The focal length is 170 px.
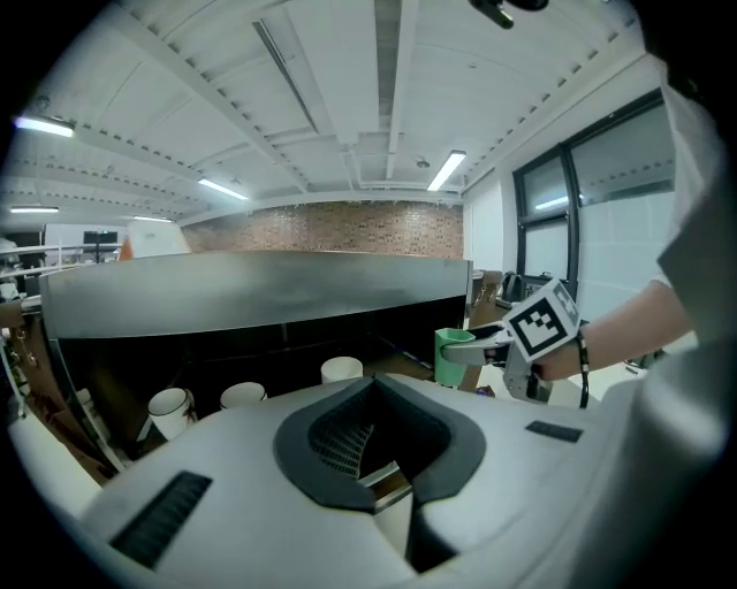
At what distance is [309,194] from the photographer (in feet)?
10.909

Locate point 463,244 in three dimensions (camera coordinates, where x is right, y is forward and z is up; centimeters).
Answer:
(212.1, 356.3, 112.6)

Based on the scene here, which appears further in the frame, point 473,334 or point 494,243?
point 494,243

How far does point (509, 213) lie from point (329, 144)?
2885mm

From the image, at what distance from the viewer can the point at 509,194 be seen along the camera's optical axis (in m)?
2.031

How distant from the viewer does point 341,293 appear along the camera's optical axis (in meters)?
0.205

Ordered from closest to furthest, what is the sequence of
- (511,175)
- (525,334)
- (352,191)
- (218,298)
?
(218,298)
(525,334)
(511,175)
(352,191)

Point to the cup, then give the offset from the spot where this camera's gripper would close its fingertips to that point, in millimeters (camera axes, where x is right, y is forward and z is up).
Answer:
[448,374], offset (130, 162, -87)

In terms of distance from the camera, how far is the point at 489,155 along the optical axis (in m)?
2.000

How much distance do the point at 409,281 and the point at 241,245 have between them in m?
4.580

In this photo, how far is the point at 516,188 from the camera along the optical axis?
1968 millimetres

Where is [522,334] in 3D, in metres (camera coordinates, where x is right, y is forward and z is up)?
(0.176, 0.160, -0.047)

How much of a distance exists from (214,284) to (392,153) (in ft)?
9.337

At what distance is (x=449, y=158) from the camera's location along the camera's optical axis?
1.763 m

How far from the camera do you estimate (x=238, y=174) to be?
7.870 feet

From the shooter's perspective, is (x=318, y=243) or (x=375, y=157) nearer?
(x=375, y=157)

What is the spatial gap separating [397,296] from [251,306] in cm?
18.9

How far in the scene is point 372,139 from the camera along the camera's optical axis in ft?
6.447
